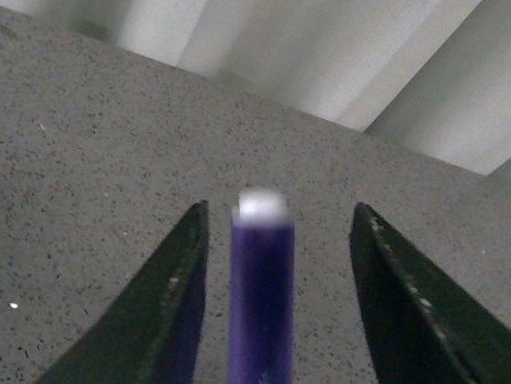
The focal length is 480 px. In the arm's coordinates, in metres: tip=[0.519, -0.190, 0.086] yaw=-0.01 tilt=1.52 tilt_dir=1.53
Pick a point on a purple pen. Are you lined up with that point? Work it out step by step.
Purple pen: pixel (260, 338)
Spot straight below the gripper: (274, 221)
Gap right in the image ≈ 0.005 m (measured parallel to the ground, though from here the point appears left of the landing spot)
Gap up in the image ≈ -0.014 m
Image right, in the arm's axes = (cos(yaw), sin(yaw)) = (cos(-0.01), sin(-0.01)) = (1.000, -0.010)
Image up, in the arm's axes = (-sin(yaw), cos(yaw)) = (0.010, 1.000)
Move = gap right × image right + gap up × image up = 0.005 × (1.000, -0.010) + (-0.014) × (0.010, 1.000) = (0.005, -0.014) m
Target = tip + move = (0.519, -0.190) + (0.005, -0.014) = (0.524, -0.204) m
Distance to move = √(0.005² + (-0.014)²) = 0.015 m
Lined up (within 0.02 m)? 0.015 < 0.02, so yes
